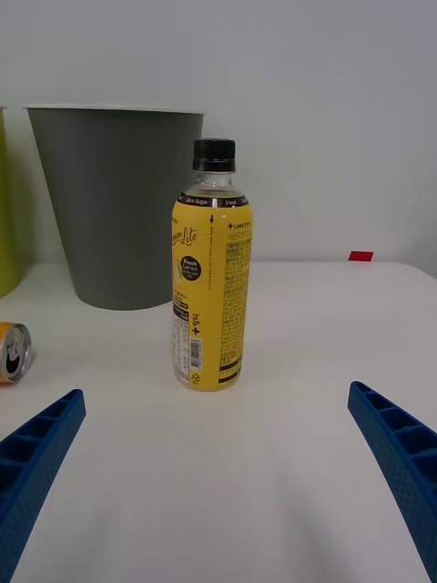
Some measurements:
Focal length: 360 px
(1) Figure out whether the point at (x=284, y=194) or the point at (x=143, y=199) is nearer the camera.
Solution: The point at (x=143, y=199)
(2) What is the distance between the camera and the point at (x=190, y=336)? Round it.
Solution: Around 12 in
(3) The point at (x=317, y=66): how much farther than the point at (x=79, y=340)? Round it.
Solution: Around 4 in
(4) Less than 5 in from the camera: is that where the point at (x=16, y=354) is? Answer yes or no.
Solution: No
